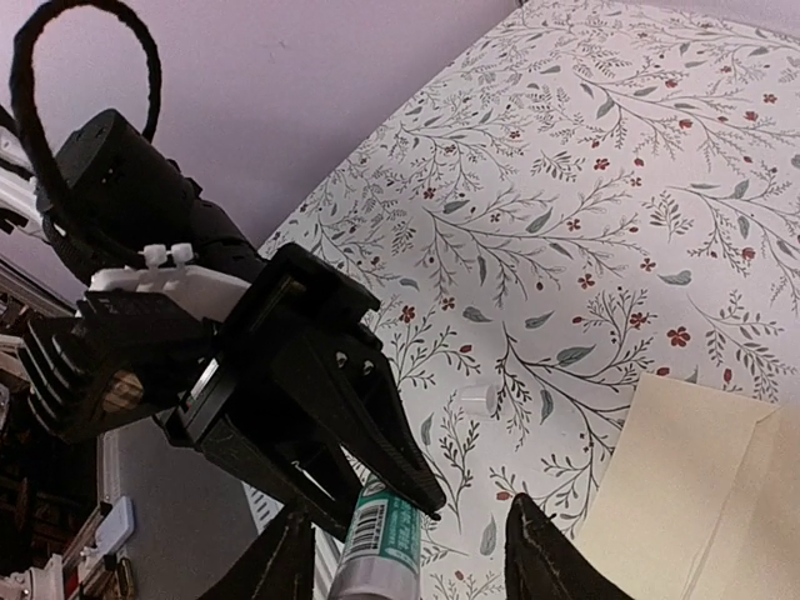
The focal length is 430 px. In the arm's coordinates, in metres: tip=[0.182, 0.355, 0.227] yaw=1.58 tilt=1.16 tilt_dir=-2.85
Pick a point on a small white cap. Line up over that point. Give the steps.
Small white cap: pixel (479, 400)
Spot straight below the gripper: (582, 533)
Offset right in the picture ≈ -0.066 m
Offset up in the picture ≈ 0.120 m
Picture right, in the arm's axes = (cos(yaw), sin(yaw)) = (cos(1.58), sin(1.58)) = (-0.009, 1.000)
Picture up, in the arm's axes = (-sin(yaw), cos(yaw)) = (-1.000, -0.009)
Move = offset right · picture right + offset up · picture up = -0.066 · (-0.009, 1.000) + 0.120 · (-1.000, -0.009) = (-0.119, -0.067) m
Goal = tip + move = (0.182, 0.355) + (-0.119, -0.067) = (0.063, 0.288) m
Length of the move = √((-0.119)² + (-0.067)²) = 0.137 m
Lined up to begin with (within 0.02 m)? 0.137 ≥ 0.02, so no
